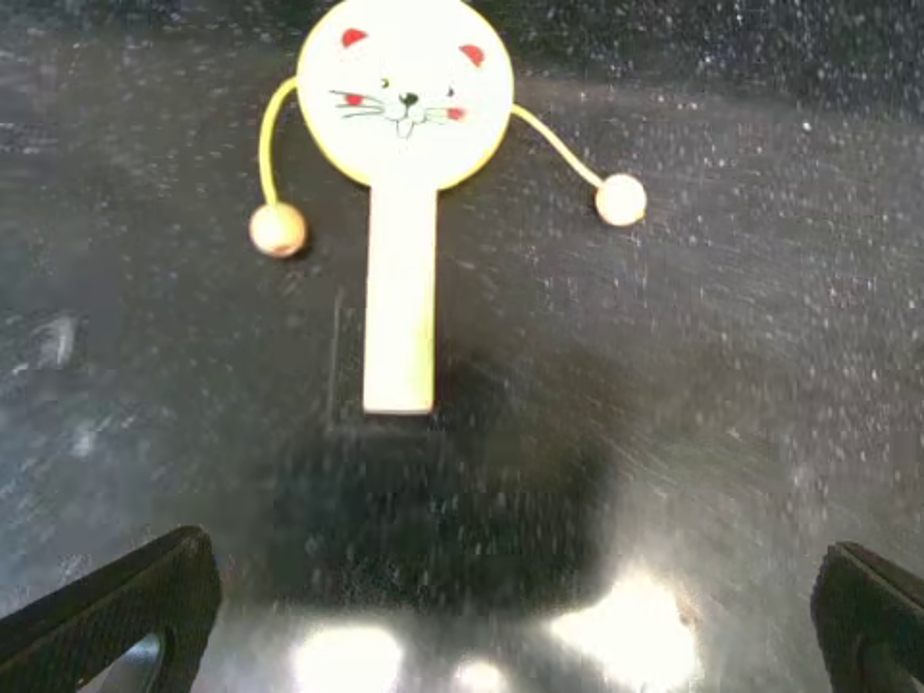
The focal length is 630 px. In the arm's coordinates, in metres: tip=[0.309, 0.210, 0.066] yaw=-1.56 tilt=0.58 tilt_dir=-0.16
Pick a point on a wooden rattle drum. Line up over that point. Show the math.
Wooden rattle drum: pixel (401, 83)
Spot straight below the gripper: (496, 497)
Gap right in the image: about -0.025 m
Gap up in the image: about 0.094 m
Image right, in the arm's axes = (cos(yaw), sin(yaw)) = (cos(-1.56), sin(-1.56)) = (0.011, -1.000)
Image up, in the arm's axes = (-sin(yaw), cos(yaw)) = (1.000, 0.011)
Move = gap right * image right + gap up * image up = -0.025 * (0.011, -1.000) + 0.094 * (1.000, 0.011) = (0.094, 0.026) m
New position = tip + move = (0.309, 0.210) + (0.094, 0.026) = (0.403, 0.236) m
Distance to move = sqrt(0.094^2 + 0.026^2) = 0.098 m
Lined up before moving (within 0.02 m)? 0.098 >= 0.02, so no
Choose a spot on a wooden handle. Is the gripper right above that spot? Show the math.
Wooden handle: pixel (397, 391)
Spot straight below the gripper: (496, 497)
Gap right in the image: about -0.023 m
Gap up in the image: about 0.023 m
Image right, in the arm's axes = (cos(yaw), sin(yaw)) = (cos(-1.56), sin(-1.56)) = (0.011, -1.000)
Image up, in the arm's axes = (-sin(yaw), cos(yaw)) = (1.000, 0.011)
Move = gap right * image right + gap up * image up = -0.023 * (0.011, -1.000) + 0.023 * (1.000, 0.011) = (0.023, 0.023) m
New position = tip + move = (0.309, 0.210) + (0.023, 0.023) = (0.332, 0.233) m
Distance to move = sqrt(0.023^2 + 0.023^2) = 0.033 m
Lined up (within 0.02 m)? 0.033 >= 0.02, so no
